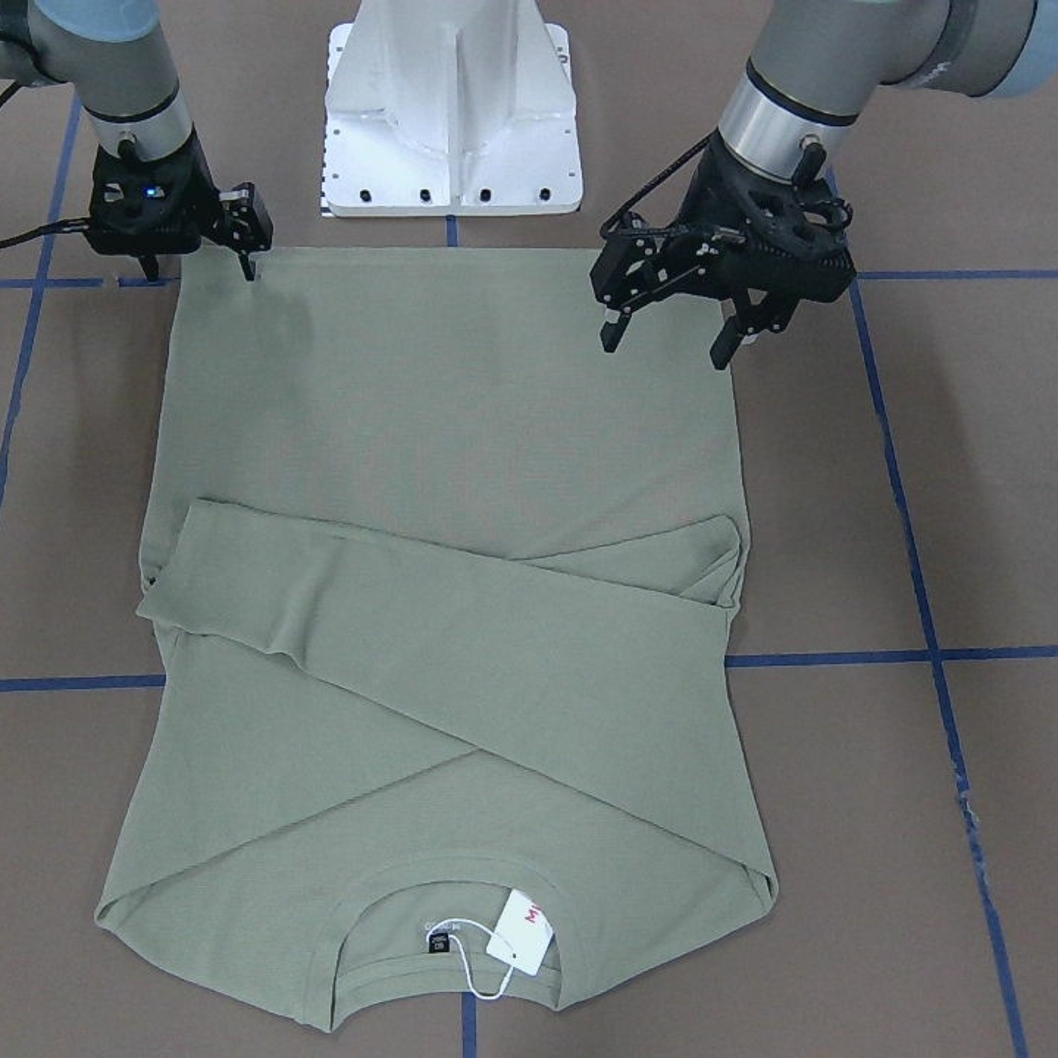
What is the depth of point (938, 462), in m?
0.934
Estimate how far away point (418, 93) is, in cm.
99.0
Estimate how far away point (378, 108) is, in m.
1.045
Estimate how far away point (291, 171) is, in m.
1.049
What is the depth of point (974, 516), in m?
0.920
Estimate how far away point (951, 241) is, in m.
1.057
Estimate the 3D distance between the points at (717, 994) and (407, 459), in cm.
50.4
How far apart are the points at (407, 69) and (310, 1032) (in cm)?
83.5
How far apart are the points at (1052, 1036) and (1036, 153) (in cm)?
88.9
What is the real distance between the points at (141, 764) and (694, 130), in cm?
83.8
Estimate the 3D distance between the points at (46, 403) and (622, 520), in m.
0.531
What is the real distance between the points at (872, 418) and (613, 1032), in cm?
58.4
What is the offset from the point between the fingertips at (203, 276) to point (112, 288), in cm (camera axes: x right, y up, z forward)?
-8.7, -1.1, -0.1
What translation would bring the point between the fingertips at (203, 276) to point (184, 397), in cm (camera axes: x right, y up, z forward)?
-0.1, -12.2, -5.0
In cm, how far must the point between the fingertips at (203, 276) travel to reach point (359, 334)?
16.1
